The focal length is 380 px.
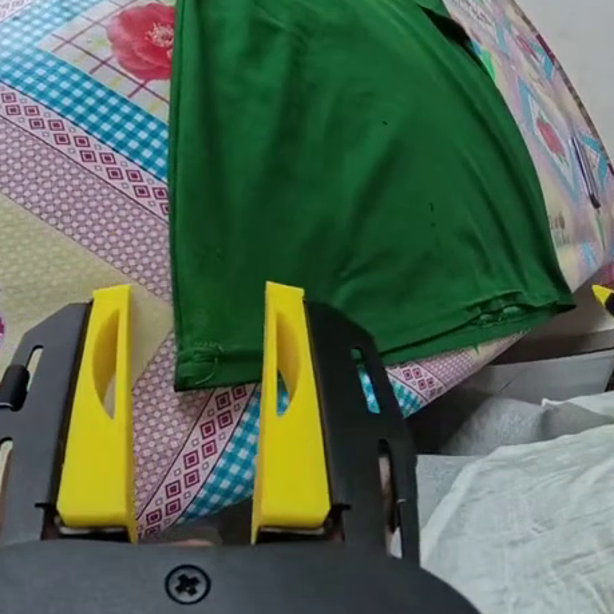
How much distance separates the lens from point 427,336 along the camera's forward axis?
13.45 inches

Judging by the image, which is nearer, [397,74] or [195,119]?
[195,119]

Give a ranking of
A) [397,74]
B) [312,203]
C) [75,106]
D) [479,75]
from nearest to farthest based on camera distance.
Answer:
[75,106] → [312,203] → [397,74] → [479,75]

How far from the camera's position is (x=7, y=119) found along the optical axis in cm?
16.9

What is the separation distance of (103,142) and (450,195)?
0.347 m

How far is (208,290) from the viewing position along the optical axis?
0.226m

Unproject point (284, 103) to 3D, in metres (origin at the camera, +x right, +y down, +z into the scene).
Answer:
(-0.012, -0.169, 0.292)

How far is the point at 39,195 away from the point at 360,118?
0.296 meters

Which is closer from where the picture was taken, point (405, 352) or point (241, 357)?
point (241, 357)

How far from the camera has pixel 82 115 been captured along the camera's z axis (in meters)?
0.199

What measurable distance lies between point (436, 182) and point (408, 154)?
1.73 inches

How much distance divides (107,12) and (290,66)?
0.168 meters

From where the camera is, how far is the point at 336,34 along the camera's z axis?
358 mm

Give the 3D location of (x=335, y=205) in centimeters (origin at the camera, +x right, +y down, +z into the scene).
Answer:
(2.5, -8.2, 30.6)

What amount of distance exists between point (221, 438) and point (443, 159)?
0.366 metres

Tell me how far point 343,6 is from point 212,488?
51.5 centimetres

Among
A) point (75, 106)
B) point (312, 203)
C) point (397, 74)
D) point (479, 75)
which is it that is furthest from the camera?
point (479, 75)

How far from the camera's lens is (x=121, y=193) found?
20.9cm

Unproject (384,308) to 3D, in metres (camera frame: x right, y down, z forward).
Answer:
(0.066, 0.001, 0.324)

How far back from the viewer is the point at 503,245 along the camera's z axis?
451 mm

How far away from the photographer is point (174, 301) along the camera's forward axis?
21.5 cm

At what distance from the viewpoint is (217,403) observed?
8.98 inches
